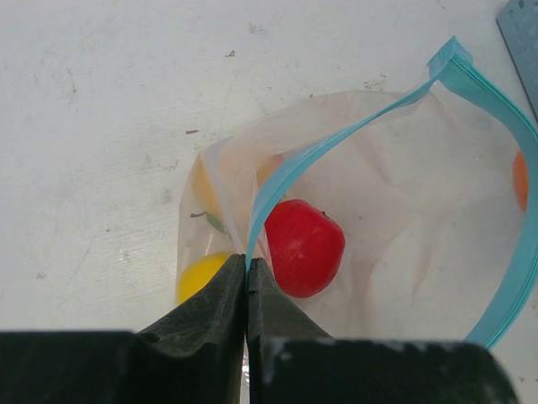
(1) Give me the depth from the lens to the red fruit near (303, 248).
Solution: around 301 mm
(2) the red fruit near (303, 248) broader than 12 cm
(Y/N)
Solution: N
